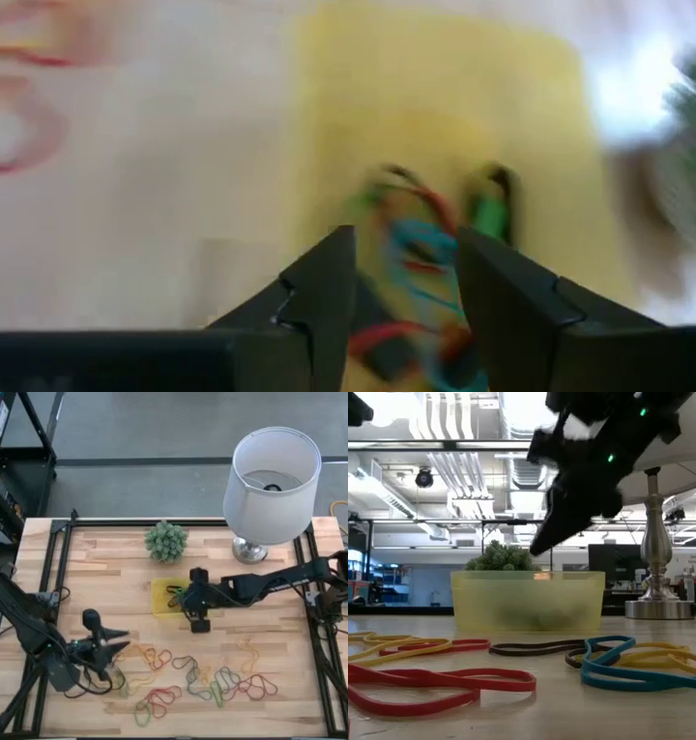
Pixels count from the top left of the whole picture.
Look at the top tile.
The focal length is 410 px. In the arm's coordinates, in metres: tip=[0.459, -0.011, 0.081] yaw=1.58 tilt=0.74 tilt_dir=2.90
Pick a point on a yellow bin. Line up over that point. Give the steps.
Yellow bin: at (352, 118)
Where the gripper would land: (356, 282)
Gap right in the image ≈ -0.004 m
Gap up in the image ≈ 0.085 m
Image right, in the arm's axes = (cos(yaw), sin(yaw)) = (cos(1.58), sin(1.58)) = (-0.009, 1.000)
Image up, in the arm's axes = (-sin(yaw), cos(yaw)) = (-1.000, -0.009)
Move = gap right × image right + gap up × image up = -0.004 × (-0.009, 1.000) + 0.085 × (-1.000, -0.009) = (-0.085, -0.005) m
Target = tip + move = (0.459, -0.011) + (-0.085, -0.005) = (0.374, -0.016) m
Distance to move = √((-0.085)² + (-0.005)²) = 0.085 m
Lined up before moving (within 0.02 m)? 0.085 ≥ 0.02, so no
